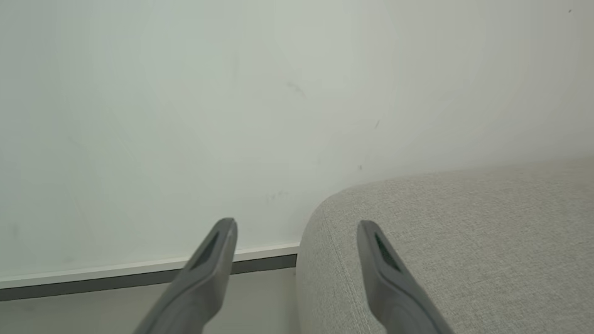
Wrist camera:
distance from the surface at (262, 263) to the surface at (584, 86)? Roughly is fine.
roughly 80 centimetres
Depth of the surface at (297, 7) from the viewer? Roughly is fine.
Maybe 54 centimetres.
When you look at this picture and think about how far things are from the camera, which would you say is nearer, the surface at (341, 282) or the surface at (424, 87)?
The surface at (341, 282) sits closer.
What's the distance from my viewpoint to the surface at (234, 133)? Roughly is fine.
61 centimetres.
depth of the surface at (262, 263)
Roughly is fine.
Roughly 73 centimetres.
